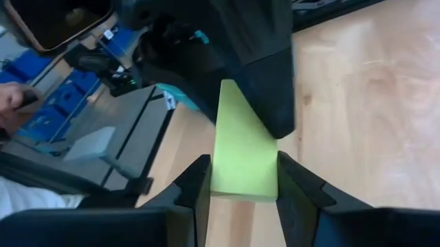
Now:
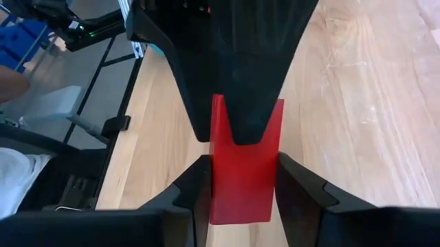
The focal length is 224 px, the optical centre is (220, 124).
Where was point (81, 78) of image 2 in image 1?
[130, 112]
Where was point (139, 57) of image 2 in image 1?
[171, 108]
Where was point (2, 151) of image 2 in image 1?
[39, 192]
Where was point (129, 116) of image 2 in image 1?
[151, 179]
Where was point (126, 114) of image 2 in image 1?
[149, 175]
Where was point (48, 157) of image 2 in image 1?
[81, 197]
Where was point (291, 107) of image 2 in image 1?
hidden
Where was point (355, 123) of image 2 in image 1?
out of view
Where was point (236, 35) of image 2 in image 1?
moved
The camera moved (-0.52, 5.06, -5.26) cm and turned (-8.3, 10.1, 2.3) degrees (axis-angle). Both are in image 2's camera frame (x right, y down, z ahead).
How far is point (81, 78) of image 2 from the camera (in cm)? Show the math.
Same point in image 1: (130, 112)
Lens distortion: small
With the camera's turn undone = (130, 112) rotated by (8.3, -10.1, -2.3) degrees = (77, 81)
Parallax in x = 77 - 81 = -4 px, too small to triangulate
Estimated depth: about 224.1 cm
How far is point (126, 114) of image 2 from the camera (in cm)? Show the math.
Same point in image 1: (149, 175)
Lens distortion: small
With the camera's turn undone = (149, 175) rotated by (8.3, -10.1, -2.3) degrees = (106, 148)
Parallax in y = 148 - 114 = 34 px
Pixels from centre = 148 - 124 = 24 px
Depth = (focal length * move down - pixels from centre * move ahead) / parallax = (224 * 5.06 - 24 * (-5.26)) / 34 = (1133.44 - (-126.24)) / 34 = 1259.68 / 34 = 37.0 cm
